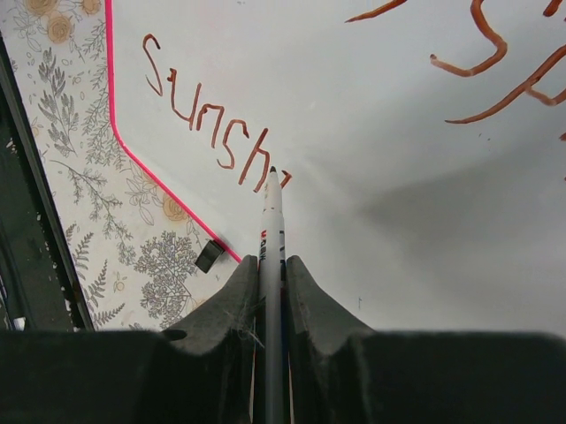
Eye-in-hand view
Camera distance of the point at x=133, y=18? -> 22.5 centimeters
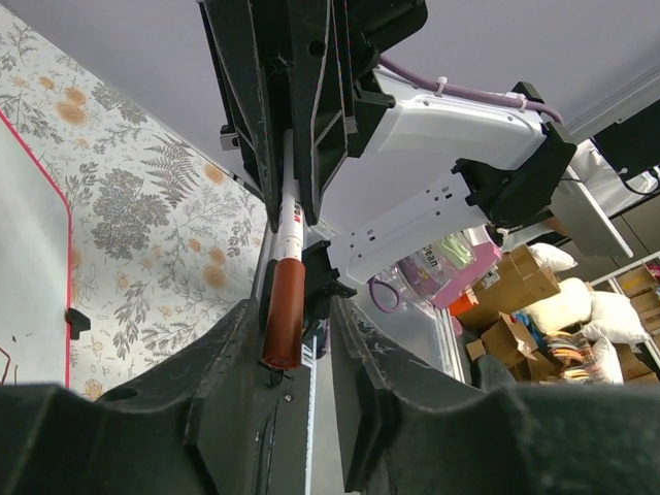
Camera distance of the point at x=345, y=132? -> 24.5 centimeters
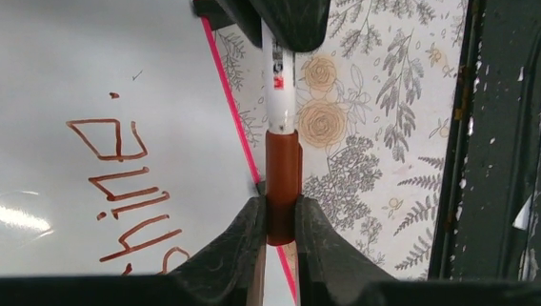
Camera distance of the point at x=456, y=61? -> 33.3 centimeters
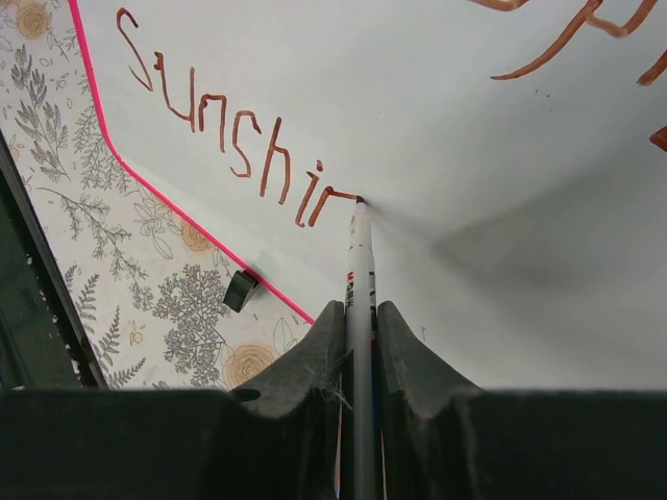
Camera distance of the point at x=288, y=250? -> 24.8 centimeters
